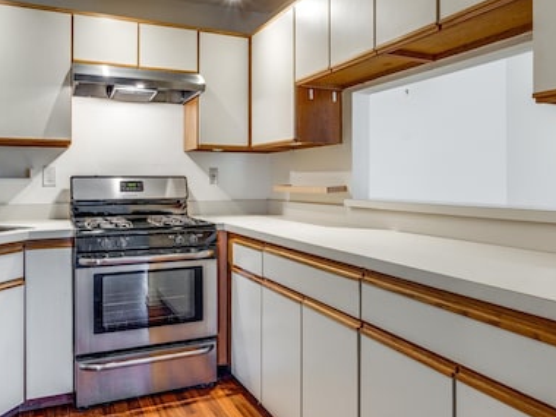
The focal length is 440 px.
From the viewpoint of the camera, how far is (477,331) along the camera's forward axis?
45.6 inches

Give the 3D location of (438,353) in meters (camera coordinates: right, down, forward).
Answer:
(0.42, 0.38, 1.27)

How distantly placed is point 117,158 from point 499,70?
295 centimetres

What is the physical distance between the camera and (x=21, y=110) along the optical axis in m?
2.26

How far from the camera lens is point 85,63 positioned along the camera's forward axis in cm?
241

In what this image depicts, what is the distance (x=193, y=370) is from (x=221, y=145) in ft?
4.53

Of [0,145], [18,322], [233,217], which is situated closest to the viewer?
[18,322]

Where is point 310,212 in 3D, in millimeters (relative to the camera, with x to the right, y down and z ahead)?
(196, 22, 2884)

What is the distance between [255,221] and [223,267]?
383mm

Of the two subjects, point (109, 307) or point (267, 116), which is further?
point (267, 116)

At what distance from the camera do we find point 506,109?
3531mm

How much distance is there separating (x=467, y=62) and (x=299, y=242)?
1.04 m

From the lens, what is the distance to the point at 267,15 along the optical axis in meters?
3.33

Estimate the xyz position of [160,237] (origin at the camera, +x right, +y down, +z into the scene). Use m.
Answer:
(-0.65, 0.16, 2.33)

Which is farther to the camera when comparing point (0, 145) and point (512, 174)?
point (512, 174)

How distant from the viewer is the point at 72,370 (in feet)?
7.18

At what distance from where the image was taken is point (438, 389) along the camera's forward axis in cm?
127

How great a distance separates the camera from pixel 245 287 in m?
2.36

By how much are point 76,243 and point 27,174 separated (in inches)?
31.9

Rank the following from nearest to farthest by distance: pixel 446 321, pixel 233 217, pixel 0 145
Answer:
pixel 446 321 → pixel 0 145 → pixel 233 217

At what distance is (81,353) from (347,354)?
139 cm

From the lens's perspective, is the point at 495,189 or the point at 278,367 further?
the point at 495,189

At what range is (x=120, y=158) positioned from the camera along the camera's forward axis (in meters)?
2.86
